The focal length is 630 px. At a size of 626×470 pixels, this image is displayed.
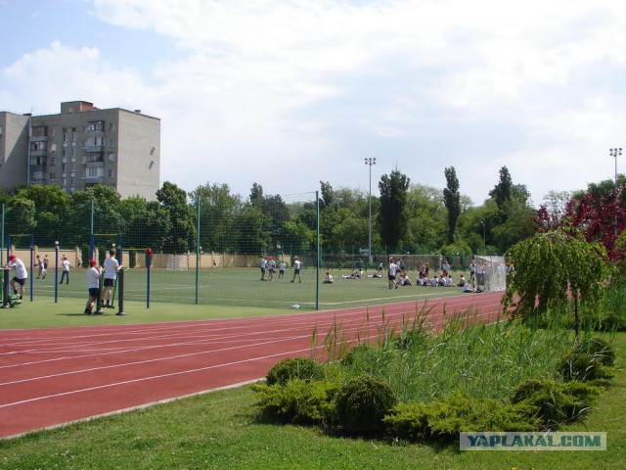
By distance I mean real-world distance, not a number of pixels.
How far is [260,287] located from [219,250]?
5004 millimetres

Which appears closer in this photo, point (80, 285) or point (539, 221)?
point (539, 221)

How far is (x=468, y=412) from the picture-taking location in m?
6.00

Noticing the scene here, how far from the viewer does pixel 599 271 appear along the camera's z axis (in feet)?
34.3

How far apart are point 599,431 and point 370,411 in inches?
86.0

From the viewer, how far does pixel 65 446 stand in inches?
229

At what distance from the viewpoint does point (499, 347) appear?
26.2 ft

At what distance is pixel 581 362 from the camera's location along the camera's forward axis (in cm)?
784

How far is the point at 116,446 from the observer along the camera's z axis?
18.8 feet

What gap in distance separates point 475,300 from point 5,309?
766 inches

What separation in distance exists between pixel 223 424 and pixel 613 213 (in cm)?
1356

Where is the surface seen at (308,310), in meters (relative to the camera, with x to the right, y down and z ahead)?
(-0.15, 2.58, 21.64)

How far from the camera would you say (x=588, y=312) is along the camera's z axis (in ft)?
36.2

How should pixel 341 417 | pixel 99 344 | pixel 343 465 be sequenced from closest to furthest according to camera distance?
pixel 343 465 < pixel 341 417 < pixel 99 344

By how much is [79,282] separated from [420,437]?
112ft

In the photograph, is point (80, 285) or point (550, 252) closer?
point (550, 252)

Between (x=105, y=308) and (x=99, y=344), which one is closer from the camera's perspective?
(x=99, y=344)

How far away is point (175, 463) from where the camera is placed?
519cm

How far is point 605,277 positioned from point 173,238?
25.9m

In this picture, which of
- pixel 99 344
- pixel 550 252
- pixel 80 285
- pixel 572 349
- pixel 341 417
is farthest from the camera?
pixel 80 285

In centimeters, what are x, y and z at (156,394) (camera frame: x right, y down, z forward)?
(-204, 208, 831)

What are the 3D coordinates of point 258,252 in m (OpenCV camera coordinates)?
(-2.19, 0.69, 25.66)

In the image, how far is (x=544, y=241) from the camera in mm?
10602
